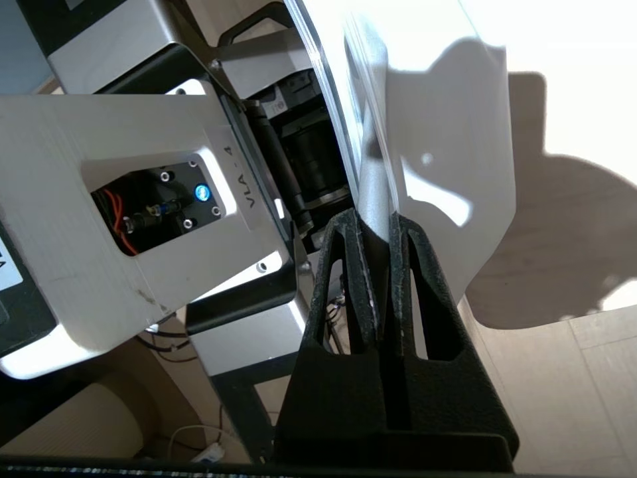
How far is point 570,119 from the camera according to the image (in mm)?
220

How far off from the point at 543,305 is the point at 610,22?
154 mm

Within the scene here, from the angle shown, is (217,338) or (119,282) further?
(217,338)

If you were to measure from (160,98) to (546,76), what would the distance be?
270 millimetres

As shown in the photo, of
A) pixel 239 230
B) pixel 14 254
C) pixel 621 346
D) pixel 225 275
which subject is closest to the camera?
pixel 14 254

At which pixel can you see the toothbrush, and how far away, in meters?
[372,193], 0.125 meters

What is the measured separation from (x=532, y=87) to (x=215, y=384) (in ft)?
1.373

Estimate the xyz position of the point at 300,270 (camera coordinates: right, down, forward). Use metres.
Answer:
(-0.018, 0.032, 0.443)

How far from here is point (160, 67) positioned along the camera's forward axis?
40.8 centimetres

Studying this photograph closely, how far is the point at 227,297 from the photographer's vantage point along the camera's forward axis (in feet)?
1.507

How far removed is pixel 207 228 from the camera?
332 millimetres

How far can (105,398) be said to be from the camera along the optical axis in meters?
1.473

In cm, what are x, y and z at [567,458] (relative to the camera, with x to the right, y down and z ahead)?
(64.2, 56.5, 106.8)

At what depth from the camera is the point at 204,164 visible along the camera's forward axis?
1.257ft

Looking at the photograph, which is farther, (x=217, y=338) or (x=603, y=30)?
(x=217, y=338)

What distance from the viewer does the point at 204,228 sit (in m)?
0.329

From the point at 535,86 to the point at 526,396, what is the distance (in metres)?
1.057

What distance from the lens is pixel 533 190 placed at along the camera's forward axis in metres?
0.236
